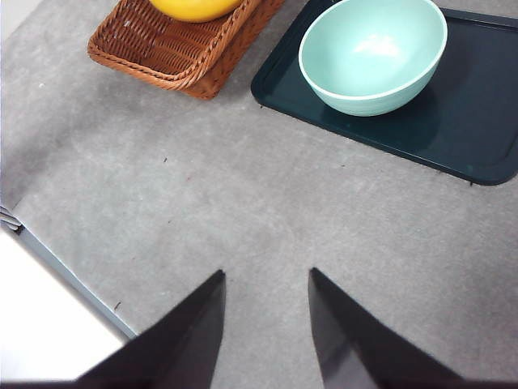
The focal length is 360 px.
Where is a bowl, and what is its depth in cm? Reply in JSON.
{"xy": [372, 53], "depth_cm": 36.0}
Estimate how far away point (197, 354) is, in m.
0.088
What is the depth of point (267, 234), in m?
0.329
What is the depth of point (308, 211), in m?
0.326
